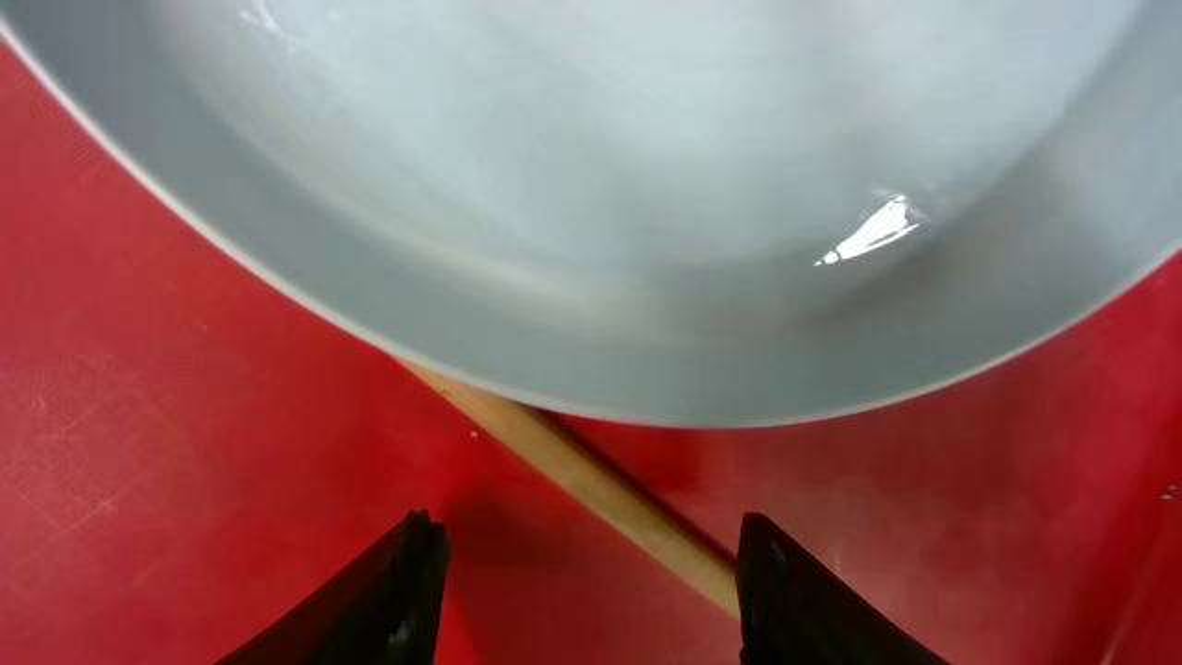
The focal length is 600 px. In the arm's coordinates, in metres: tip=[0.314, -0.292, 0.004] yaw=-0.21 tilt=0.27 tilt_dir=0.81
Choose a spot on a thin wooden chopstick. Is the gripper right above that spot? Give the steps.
Thin wooden chopstick: pixel (590, 484)
Going straight down, the gripper lands at: (578, 512)
Error right in the picture ≈ 0.002 m
Error up in the picture ≈ 0.006 m
Picture right, in the arm's axes = (cos(yaw), sin(yaw)) = (cos(-0.21), sin(-0.21)) = (0.978, -0.208)
Picture up, in the arm's axes = (-sin(yaw), cos(yaw)) = (0.208, 0.978)
Move = error right × picture right + error up × picture up = 0.002 × (0.978, -0.208) + 0.006 × (0.208, 0.978) = (0.003, 0.005) m
Target = tip + move = (0.314, -0.292) + (0.003, 0.005) = (0.317, -0.287) m
Length of the move = √(0.003² + 0.005²) = 0.006 m
Lined up (within 0.02 m)? 0.006 < 0.02, so yes
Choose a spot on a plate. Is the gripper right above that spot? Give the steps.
Plate: pixel (610, 185)
Going straight down, the gripper lands at: (578, 512)
Error right in the picture ≈ 0.004 m
Error up in the picture ≈ 0.056 m
Picture right, in the arm's axes = (cos(yaw), sin(yaw)) = (cos(-0.21), sin(-0.21)) = (0.978, -0.208)
Picture up, in the arm's axes = (-sin(yaw), cos(yaw)) = (0.208, 0.978)
Move = error right × picture right + error up × picture up = 0.004 × (0.978, -0.208) + 0.056 × (0.208, 0.978) = (0.016, 0.054) m
Target = tip + move = (0.314, -0.292) + (0.016, 0.054) = (0.330, -0.238) m
Length of the move = √(0.016² + 0.054²) = 0.056 m
Lined up (within 0.02 m)? 0.056 ≥ 0.02, so no
